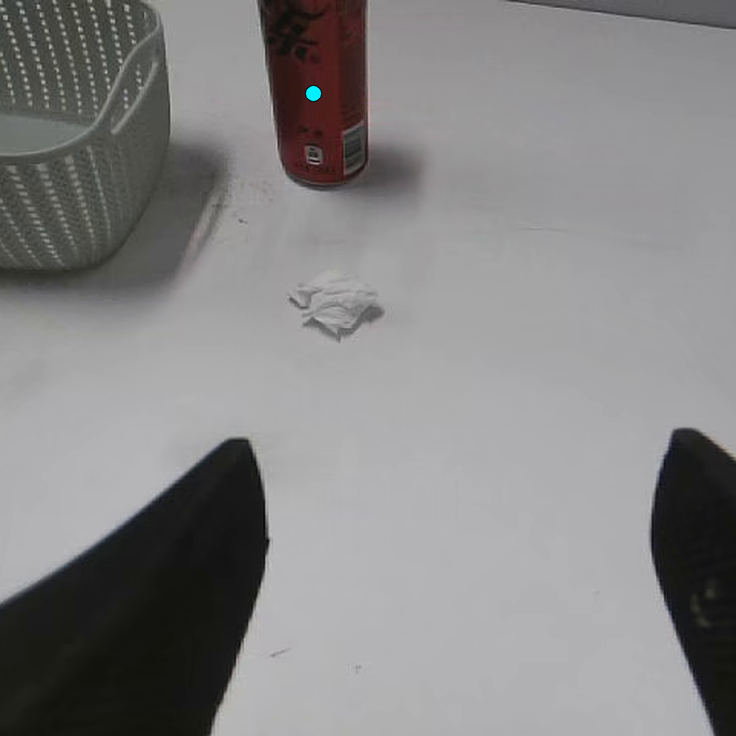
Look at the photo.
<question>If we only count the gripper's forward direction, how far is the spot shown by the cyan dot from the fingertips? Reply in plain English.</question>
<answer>About 33.4 cm along the axis.</answer>
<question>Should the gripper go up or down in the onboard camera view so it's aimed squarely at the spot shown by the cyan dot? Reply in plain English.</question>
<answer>Up from the camera's view.</answer>
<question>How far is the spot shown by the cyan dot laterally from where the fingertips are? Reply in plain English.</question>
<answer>Should be 7.6 cm to the left.</answer>
